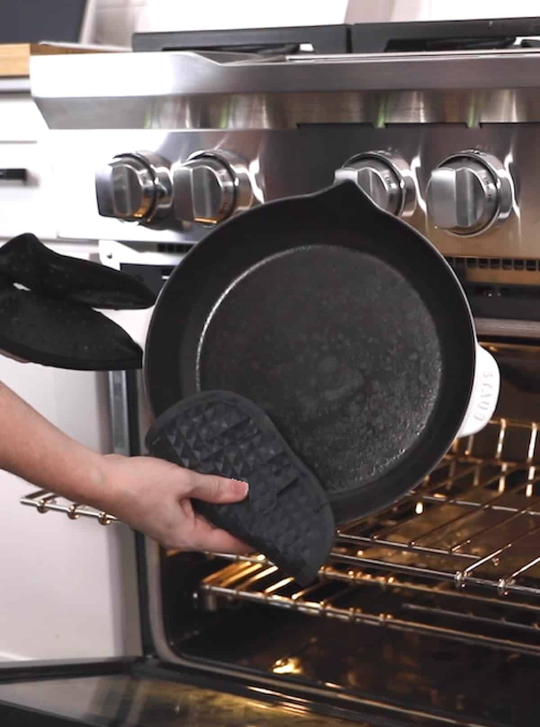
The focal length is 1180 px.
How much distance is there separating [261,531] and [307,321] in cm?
16

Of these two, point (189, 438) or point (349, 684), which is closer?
point (189, 438)

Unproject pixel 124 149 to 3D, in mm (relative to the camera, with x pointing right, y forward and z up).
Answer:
(-124, 1001, 182)

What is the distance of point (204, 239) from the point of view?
91cm

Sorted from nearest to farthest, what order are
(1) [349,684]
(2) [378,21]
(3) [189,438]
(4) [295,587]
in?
(3) [189,438]
(1) [349,684]
(4) [295,587]
(2) [378,21]

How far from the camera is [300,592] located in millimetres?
1151

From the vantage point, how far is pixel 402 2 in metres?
1.47

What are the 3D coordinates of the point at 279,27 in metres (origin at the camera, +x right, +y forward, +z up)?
(0.01, 1.27, 0.36)

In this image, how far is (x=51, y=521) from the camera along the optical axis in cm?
121

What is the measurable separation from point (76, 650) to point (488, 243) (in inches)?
24.9

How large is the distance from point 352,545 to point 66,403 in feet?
1.01

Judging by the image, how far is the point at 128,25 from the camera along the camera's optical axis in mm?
1652

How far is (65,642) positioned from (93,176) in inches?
19.4

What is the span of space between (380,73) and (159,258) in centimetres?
28

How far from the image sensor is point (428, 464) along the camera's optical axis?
85 centimetres

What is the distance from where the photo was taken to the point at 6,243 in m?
0.92

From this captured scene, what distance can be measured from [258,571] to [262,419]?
0.36 metres

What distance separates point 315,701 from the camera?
947 millimetres

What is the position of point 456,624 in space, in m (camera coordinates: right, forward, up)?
(0.19, 1.17, -0.26)

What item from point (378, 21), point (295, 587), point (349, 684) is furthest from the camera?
point (378, 21)

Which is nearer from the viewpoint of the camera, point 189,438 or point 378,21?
point 189,438

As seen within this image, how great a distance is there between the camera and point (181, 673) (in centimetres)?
103
